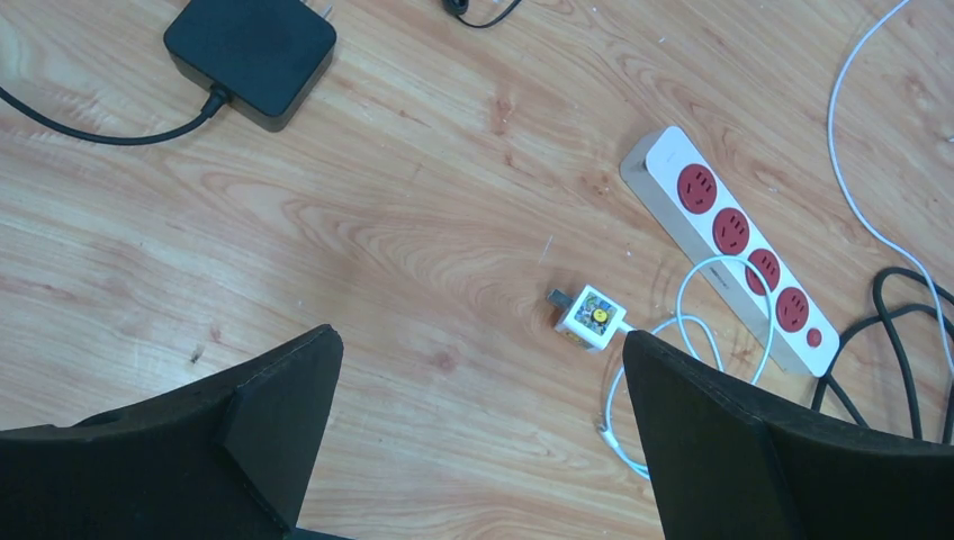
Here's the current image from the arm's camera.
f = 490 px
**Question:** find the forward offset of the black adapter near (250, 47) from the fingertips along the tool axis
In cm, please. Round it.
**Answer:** 16

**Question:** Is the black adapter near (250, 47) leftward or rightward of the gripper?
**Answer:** left

